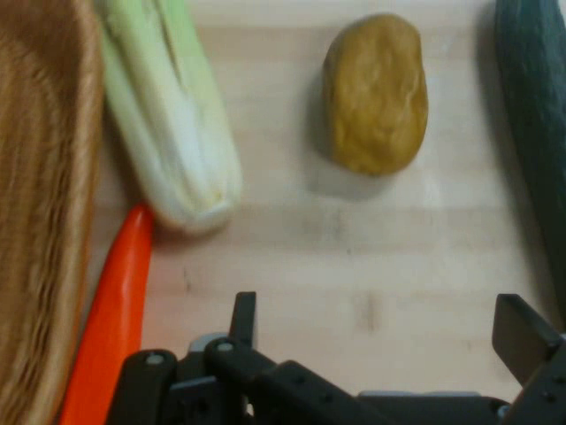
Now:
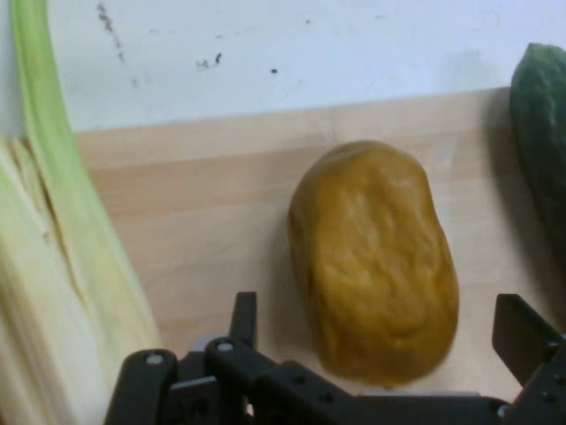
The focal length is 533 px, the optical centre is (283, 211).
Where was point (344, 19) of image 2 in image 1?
out of view
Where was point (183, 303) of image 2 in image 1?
[245, 118]
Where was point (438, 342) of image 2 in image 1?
[408, 139]
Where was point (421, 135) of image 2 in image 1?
[429, 26]
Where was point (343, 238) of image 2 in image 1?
[357, 68]
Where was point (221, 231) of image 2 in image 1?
[276, 76]
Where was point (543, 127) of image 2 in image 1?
[511, 20]
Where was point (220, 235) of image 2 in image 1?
[275, 78]
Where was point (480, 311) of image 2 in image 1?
[448, 146]
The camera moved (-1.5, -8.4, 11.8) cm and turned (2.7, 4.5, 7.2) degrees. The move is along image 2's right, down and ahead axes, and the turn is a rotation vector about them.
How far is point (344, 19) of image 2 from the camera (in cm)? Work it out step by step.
In image 1: out of view, so can't triangulate
Depth ≈ 31.2 cm
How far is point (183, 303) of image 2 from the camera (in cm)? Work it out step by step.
In image 1: (245, 118)
Lens distortion: small
With the camera's turn undone = (245, 118) rotated by (-2.7, -4.5, -7.2) degrees = (193, 151)
Shift in y = 151 - 303 = -152 px
Pixels from centre = 151 - 211 = -60 px
Depth = (focal length * move down - pixels from centre * move ahead) / shift = (533 * (-8.4) - (-60) * 11.8) / (-152) = (-4477.2 - (-708)) / (-152) = -3769.2 / (-152) = 24.8 cm
